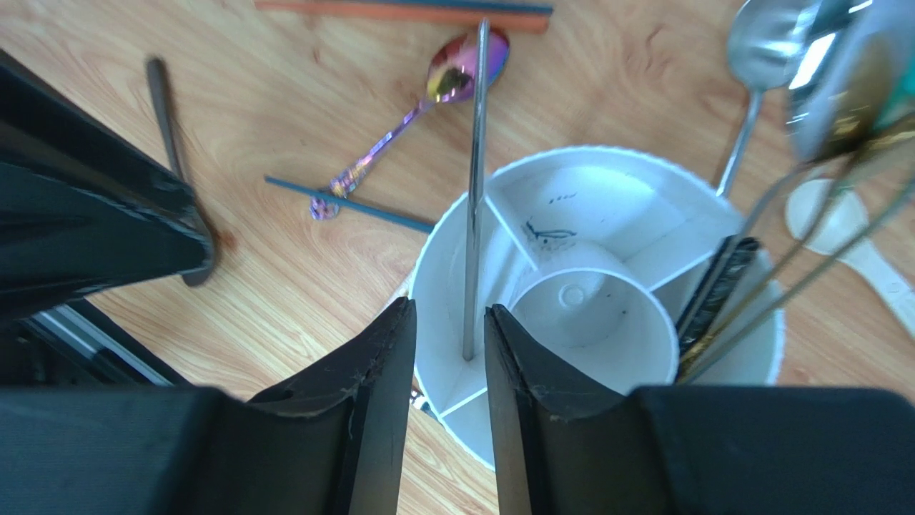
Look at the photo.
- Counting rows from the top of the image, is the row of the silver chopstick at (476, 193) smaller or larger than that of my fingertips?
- smaller
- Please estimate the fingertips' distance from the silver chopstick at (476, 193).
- 2.5 in
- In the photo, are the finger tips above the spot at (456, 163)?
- no
